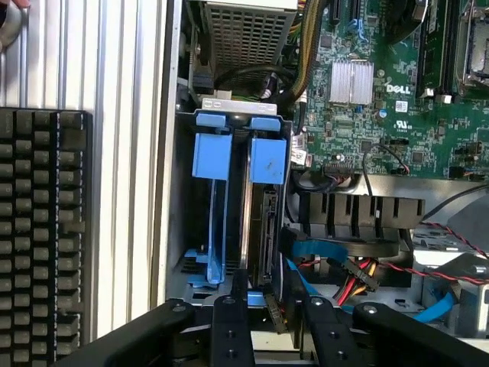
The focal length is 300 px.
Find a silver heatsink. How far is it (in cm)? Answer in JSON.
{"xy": [352, 76], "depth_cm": 31.1}
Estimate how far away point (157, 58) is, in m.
0.33
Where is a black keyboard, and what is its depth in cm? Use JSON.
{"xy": [44, 144], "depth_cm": 29.4}
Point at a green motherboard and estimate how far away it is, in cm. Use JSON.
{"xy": [440, 138], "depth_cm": 32.7}
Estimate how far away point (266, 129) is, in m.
0.18
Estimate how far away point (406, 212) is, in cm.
25.0
